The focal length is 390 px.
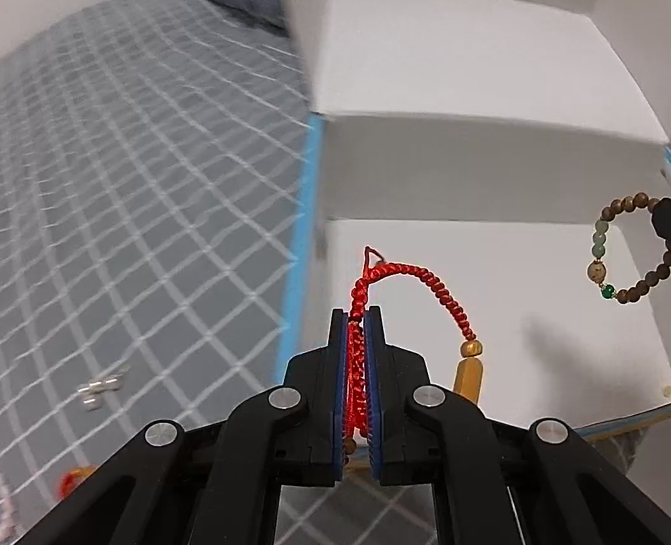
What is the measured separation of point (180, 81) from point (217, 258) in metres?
0.413

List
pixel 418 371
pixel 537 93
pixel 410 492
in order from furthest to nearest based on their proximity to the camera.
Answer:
pixel 537 93, pixel 410 492, pixel 418 371

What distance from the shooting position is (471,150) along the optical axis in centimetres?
29.3

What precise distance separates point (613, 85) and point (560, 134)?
11.9 centimetres

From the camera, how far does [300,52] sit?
0.224m

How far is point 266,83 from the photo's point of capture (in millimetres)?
551

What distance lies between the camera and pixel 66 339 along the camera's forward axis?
0.948 ft

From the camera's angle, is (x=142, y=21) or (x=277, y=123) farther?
(x=142, y=21)

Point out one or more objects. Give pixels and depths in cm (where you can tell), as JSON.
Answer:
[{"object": "white two-compartment box", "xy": [485, 168], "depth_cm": 30.9}, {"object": "red braided bracelet", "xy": [439, 288]}, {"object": "grey checked sheet", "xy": [69, 194], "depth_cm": 41.2}]

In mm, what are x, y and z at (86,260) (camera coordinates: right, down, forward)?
(-254, -6, 344)

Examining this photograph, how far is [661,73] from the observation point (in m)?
0.248

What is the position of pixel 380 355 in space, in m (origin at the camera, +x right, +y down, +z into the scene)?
(0.011, 0.021, 0.097)

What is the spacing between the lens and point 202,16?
2.384 feet

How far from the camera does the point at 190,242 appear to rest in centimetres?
35.6

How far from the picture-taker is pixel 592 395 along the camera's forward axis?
0.260 meters

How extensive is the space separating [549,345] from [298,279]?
223 millimetres

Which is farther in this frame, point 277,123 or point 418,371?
point 277,123
